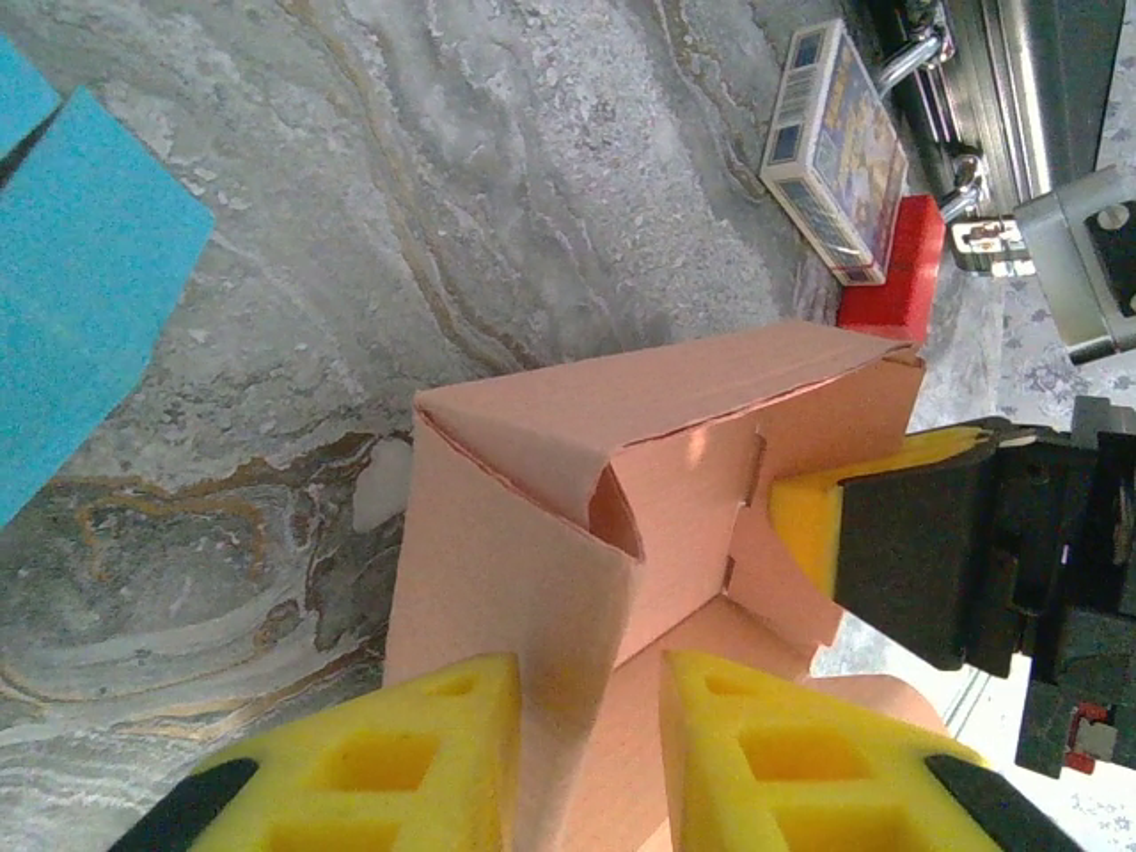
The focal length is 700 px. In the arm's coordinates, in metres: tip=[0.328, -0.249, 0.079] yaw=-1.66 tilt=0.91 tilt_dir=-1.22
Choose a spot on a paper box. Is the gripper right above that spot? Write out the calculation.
Paper box: pixel (590, 533)
Spot straight below the gripper: (570, 682)
Error right in the image ≈ -0.004 m
Error up in the image ≈ 0.023 m
Image right, in the arm's axes = (cos(yaw), sin(yaw)) = (cos(-1.66), sin(-1.66)) = (-0.089, -0.996)
Image up, in the arm's axes = (-sin(yaw), cos(yaw)) = (0.996, -0.089)
Move = error right × image right + error up × image up = -0.004 × (-0.089, -0.996) + 0.023 × (0.996, -0.089) = (0.023, 0.002) m
New position = tip + move = (0.328, -0.249) + (0.023, 0.002) = (0.351, -0.247) m
Distance to move = √(0.023² + 0.002²) = 0.023 m
Lined up (within 0.02 m)? 0.023 ≥ 0.02, so no
